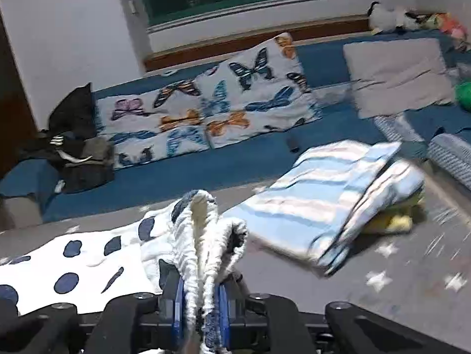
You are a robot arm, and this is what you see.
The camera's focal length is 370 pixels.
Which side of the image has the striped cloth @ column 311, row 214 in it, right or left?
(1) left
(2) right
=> 2
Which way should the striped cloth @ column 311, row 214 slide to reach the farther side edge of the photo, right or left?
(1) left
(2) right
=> 1
